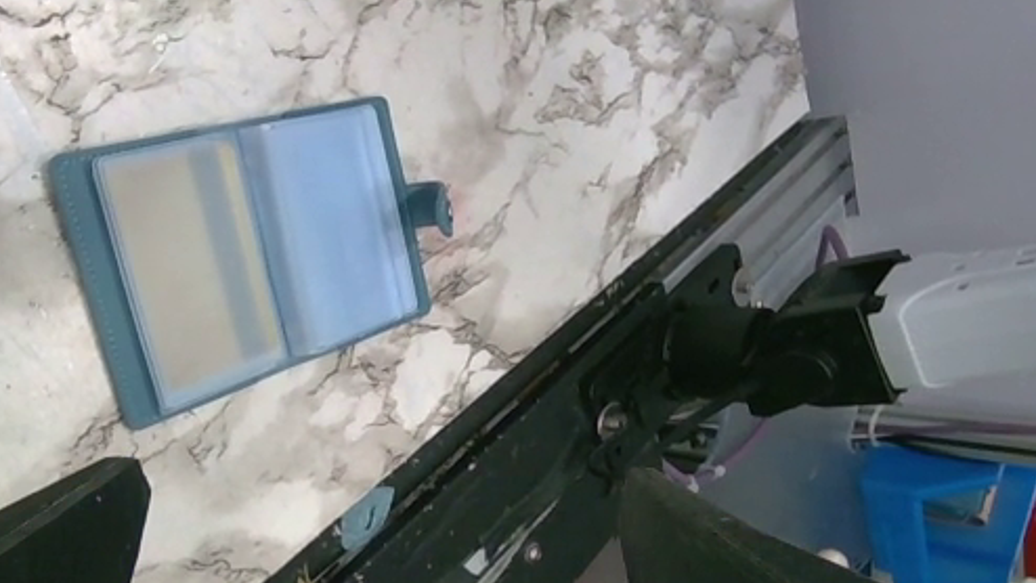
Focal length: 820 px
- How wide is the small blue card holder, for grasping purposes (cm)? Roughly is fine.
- I'd estimate 10 cm.
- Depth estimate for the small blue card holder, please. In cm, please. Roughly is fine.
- Estimated at 33 cm.
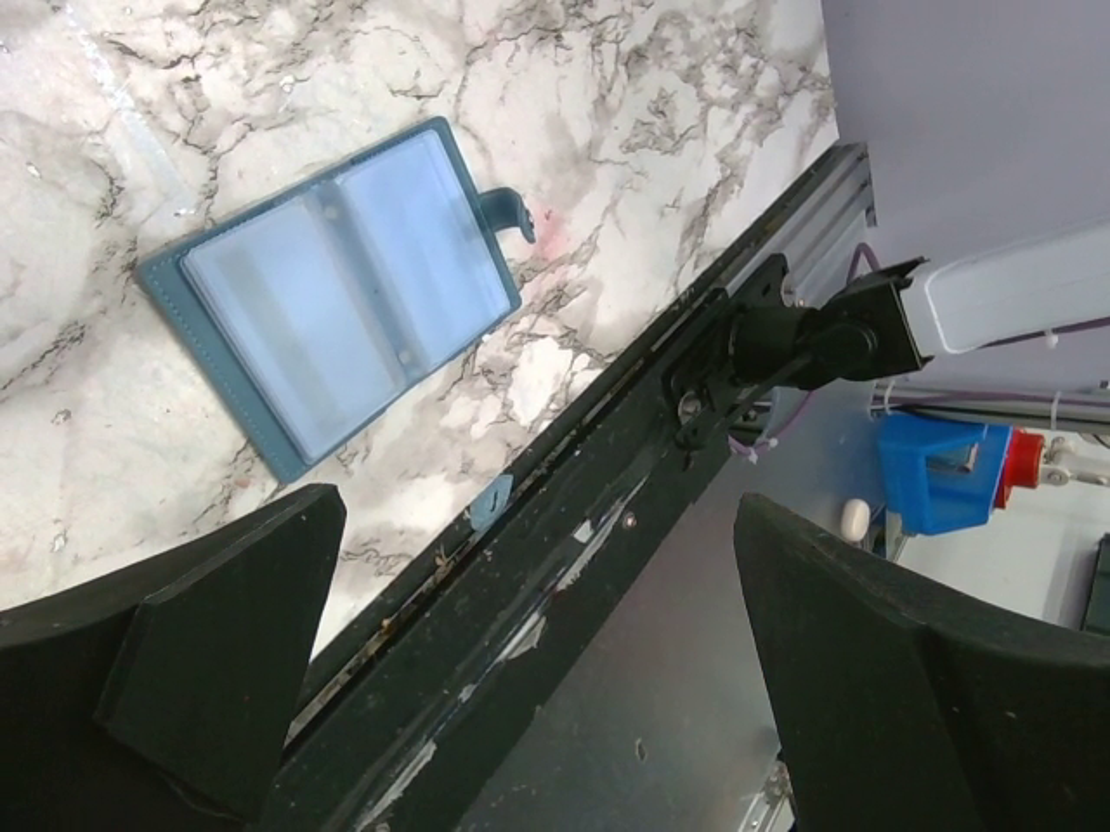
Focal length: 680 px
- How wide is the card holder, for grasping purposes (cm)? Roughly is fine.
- I'd estimate 10 cm.
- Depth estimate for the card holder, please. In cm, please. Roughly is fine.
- Estimated at 29 cm.
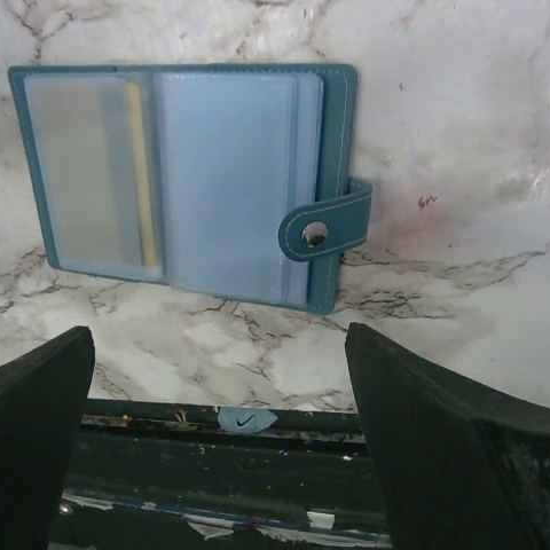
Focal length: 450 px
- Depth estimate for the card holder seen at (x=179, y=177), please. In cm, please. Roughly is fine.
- Estimated at 20 cm.
